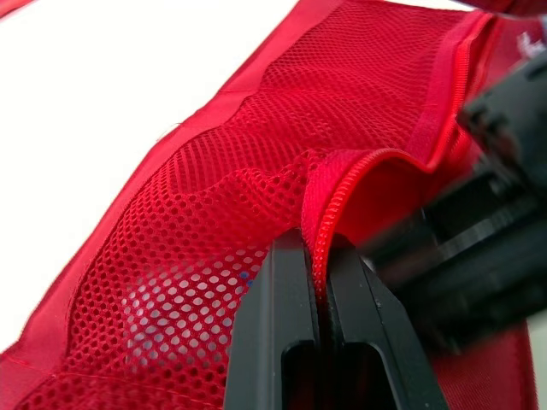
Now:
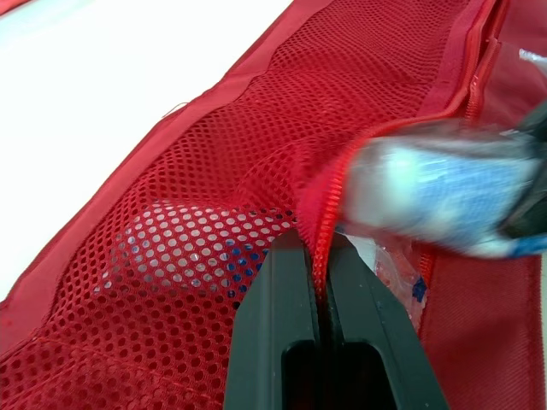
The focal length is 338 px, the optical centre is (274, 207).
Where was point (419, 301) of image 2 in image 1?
hidden
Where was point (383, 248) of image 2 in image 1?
hidden
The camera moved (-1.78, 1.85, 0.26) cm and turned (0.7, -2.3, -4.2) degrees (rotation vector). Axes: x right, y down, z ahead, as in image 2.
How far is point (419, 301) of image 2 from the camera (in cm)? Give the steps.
Match in image 1: hidden, so can't triangulate
Depth by eye ≈ 11.0 cm
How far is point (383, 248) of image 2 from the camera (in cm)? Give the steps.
Match in image 1: hidden, so can't triangulate
Depth by eye ≈ 11.3 cm
